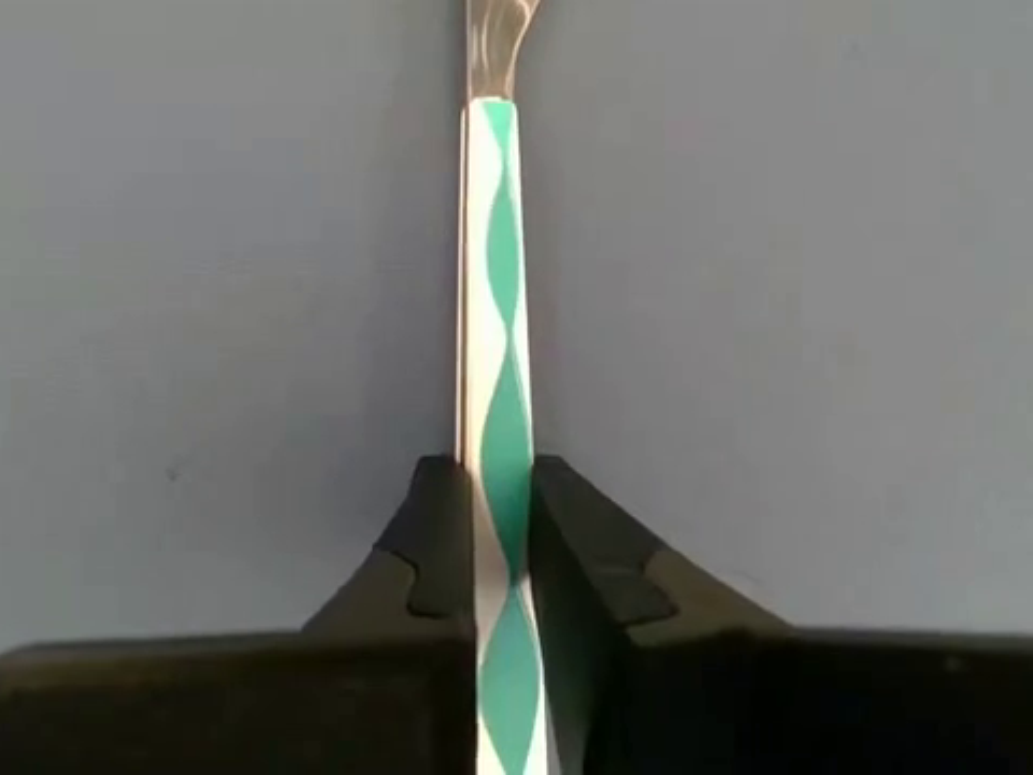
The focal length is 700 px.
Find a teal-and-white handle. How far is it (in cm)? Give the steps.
Pixel: (493, 386)
Opposite edges: (458, 438), (531, 435)
Size in the image = √((531 − 458)² + (438 − 435)²) = 73 px
True size ≈ 1.0 cm
Distance = focal length × true size ÷ size in the image = 700 × 1.0 ÷ 73 = 9.6 cm
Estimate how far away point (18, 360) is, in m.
0.093
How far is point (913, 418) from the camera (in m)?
0.111
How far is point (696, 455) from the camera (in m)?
0.107
